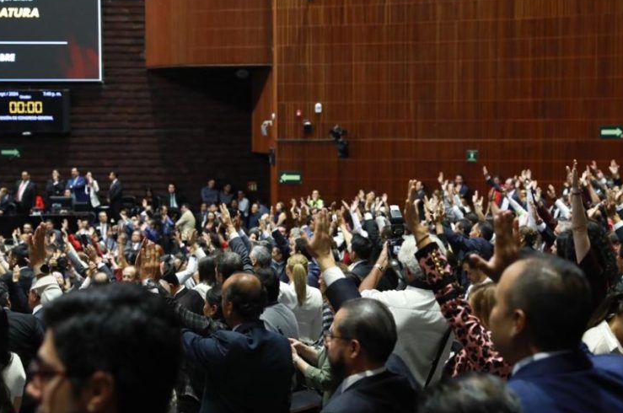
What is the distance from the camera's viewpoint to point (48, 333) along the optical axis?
199cm

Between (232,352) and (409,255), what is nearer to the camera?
(232,352)

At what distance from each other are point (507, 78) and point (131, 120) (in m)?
8.38

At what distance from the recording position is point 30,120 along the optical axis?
21.9 meters

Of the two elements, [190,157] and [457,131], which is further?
[190,157]

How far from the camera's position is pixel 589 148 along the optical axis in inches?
693

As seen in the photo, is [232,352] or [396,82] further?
[396,82]

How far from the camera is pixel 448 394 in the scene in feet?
6.84

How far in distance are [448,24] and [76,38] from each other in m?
7.83

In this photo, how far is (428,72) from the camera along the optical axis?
18835mm

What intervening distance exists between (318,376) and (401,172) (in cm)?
1484

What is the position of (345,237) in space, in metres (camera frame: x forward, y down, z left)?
(8.95, 0.26, -0.28)

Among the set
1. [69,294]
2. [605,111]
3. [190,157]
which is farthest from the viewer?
[190,157]

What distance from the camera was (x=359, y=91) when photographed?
63.4ft

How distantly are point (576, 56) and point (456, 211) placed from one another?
22.1 feet

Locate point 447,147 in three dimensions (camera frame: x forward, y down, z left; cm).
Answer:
(1869, -102, -237)

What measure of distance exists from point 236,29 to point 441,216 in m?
15.4

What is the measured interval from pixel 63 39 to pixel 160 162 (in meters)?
3.26

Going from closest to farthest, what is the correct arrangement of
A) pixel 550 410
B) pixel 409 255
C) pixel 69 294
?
pixel 69 294
pixel 550 410
pixel 409 255

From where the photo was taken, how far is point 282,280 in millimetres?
7551

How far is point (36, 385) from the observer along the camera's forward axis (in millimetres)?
1947

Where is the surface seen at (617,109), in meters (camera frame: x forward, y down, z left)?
(17.35, -1.56, -4.94)

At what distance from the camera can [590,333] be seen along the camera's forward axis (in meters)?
3.79
